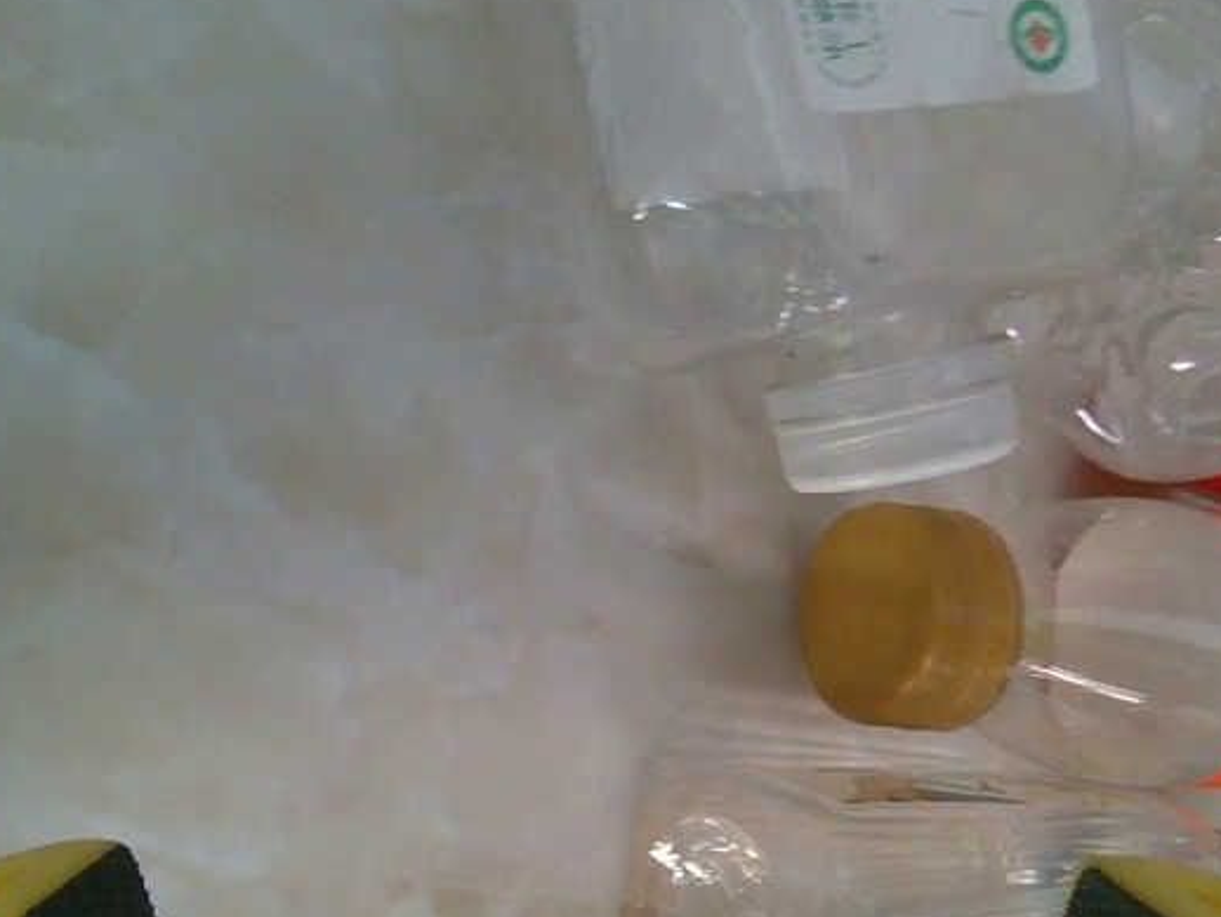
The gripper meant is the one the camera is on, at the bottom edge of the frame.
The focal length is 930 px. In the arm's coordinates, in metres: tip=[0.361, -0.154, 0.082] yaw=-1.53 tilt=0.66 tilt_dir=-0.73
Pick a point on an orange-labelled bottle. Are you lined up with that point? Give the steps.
Orange-labelled bottle: pixel (1130, 668)
Spot straight below the gripper: (406, 764)
Gap right in the image ≈ 0.137 m
Gap up in the image ≈ 0.012 m
Image right, in the arm's axes = (cos(yaw), sin(yaw)) = (cos(-1.53), sin(-1.53)) = (0.041, -0.999)
Image up, in the arm's axes = (-sin(yaw), cos(yaw)) = (0.999, 0.041)
Move = gap right × image right + gap up × image up = 0.137 × (0.041, -0.999) + 0.012 × (0.999, 0.041) = (0.018, -0.136) m
Goal = tip + move = (0.361, -0.154) + (0.018, -0.136) = (0.379, -0.290) m
Length of the move = √(0.018² + (-0.136)²) = 0.137 m
Lined up (within 0.02 m)? 0.137 ≥ 0.02, so no
